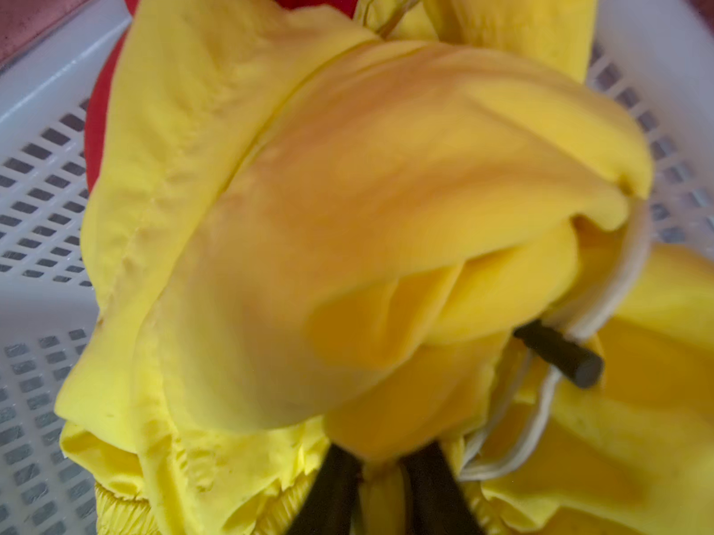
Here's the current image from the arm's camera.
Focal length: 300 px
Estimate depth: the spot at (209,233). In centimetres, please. Maybe 8.8cm.
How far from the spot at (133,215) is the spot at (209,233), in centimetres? 3.3cm or so.
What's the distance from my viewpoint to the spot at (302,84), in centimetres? 8.7cm or so.
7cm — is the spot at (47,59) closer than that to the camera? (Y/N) N
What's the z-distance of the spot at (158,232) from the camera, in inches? Maybe 3.8in.
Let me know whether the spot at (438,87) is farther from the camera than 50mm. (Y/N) Y
